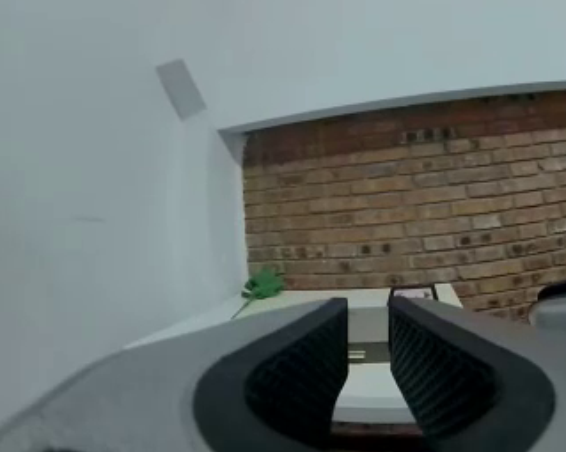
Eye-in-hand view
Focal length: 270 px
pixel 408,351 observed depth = 9.2 centimeters
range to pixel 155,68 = 92.7 centimeters
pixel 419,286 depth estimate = 85.2 centimeters
